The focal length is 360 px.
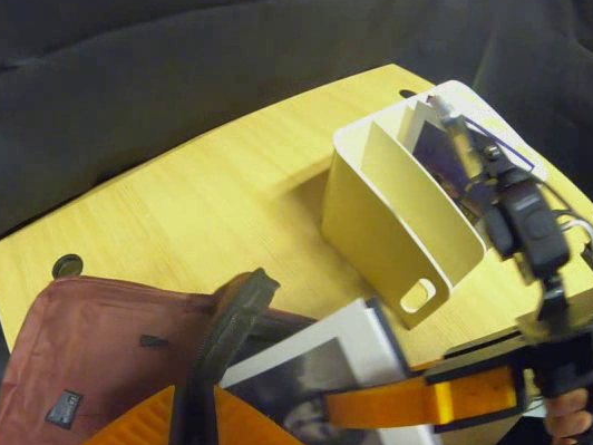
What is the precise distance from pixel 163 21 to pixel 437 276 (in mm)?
446

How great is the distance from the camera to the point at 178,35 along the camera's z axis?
1.274 ft

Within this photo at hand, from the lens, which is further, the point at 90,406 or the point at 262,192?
the point at 262,192

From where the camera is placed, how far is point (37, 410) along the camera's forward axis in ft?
0.718

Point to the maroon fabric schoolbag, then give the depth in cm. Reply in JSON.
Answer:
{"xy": [97, 366], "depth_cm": 26.3}

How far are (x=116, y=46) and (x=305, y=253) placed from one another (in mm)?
403

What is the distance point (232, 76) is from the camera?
0.533 meters

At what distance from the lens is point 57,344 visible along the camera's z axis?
0.865ft

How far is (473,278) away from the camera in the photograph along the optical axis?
1.736ft

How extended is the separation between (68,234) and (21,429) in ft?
1.193

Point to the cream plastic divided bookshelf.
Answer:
[397,200]

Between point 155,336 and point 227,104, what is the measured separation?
0.471m

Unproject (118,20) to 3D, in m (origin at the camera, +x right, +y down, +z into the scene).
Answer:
(-0.175, -0.271, 0.311)

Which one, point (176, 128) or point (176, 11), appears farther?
point (176, 128)

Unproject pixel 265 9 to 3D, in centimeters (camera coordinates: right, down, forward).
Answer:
(-1.5, -35.6, 44.4)

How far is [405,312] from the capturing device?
0.444m

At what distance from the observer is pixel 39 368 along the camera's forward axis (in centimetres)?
24.5

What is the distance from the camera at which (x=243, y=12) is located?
42.4 cm
